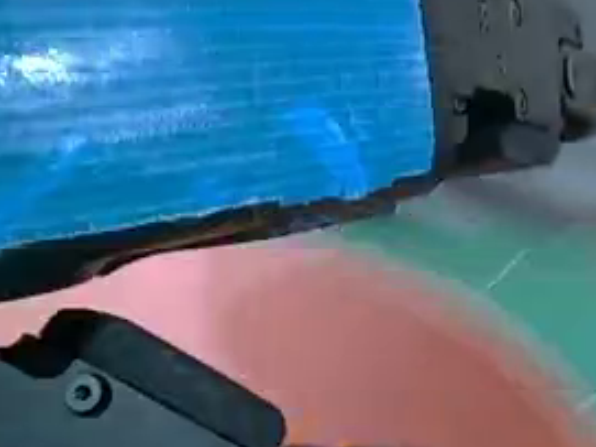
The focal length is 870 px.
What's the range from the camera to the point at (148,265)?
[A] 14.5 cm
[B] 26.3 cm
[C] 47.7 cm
[B]
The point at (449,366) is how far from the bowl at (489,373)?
1.4 cm.
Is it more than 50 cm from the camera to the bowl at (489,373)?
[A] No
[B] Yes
[A]
